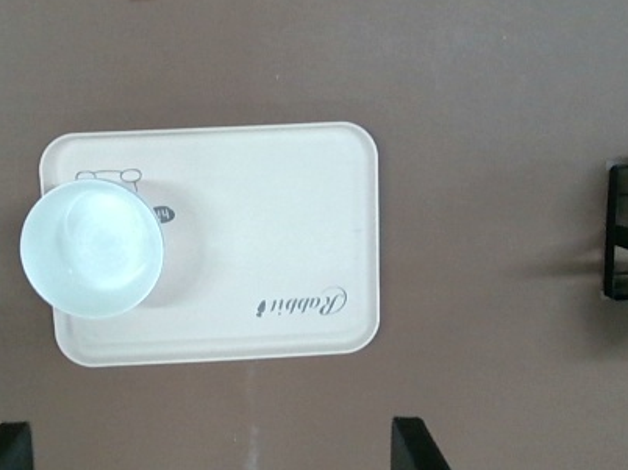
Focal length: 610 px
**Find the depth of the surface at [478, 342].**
approx. 0.619 metres

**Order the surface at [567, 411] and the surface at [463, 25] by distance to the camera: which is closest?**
the surface at [463, 25]

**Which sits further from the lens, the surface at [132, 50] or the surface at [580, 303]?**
the surface at [580, 303]

